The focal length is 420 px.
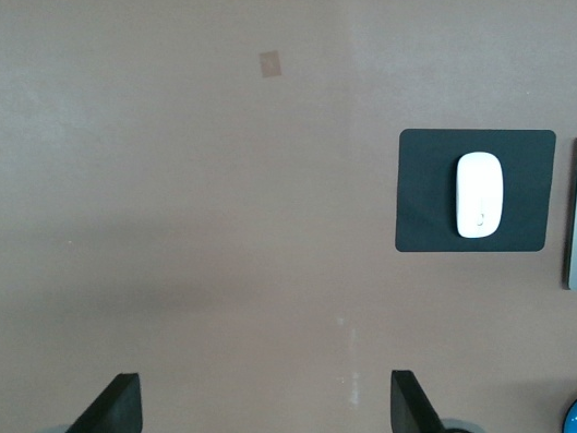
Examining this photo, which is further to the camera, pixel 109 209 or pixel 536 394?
pixel 536 394

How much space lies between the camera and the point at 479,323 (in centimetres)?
59.1

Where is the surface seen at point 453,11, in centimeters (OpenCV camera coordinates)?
(20.3, -25.2, 51.5)

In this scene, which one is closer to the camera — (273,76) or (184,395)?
(273,76)

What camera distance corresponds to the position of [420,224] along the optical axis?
0.563 m

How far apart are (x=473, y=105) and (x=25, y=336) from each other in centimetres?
67.6

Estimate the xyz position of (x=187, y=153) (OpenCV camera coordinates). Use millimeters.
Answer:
(-129, -81, 541)

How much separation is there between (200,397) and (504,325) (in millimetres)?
447

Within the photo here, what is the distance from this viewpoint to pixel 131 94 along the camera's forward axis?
52.7 cm

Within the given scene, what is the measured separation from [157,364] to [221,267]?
6.73 inches

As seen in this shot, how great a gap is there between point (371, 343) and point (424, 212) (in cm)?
19.8

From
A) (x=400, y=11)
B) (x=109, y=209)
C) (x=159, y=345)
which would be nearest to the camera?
(x=400, y=11)

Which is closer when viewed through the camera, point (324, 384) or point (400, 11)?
point (400, 11)

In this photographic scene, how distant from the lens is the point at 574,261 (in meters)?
0.571

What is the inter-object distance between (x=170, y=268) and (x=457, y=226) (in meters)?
0.387

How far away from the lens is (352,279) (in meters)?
0.576

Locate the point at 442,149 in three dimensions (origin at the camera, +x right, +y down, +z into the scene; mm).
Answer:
(200, -86, 545)

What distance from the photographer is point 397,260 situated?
57.2cm

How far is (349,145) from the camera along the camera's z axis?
54.3cm

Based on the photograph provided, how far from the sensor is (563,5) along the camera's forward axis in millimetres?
516

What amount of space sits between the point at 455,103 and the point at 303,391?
0.445 metres

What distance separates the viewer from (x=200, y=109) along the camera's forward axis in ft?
1.745

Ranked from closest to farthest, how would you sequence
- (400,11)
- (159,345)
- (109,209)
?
(400,11), (109,209), (159,345)
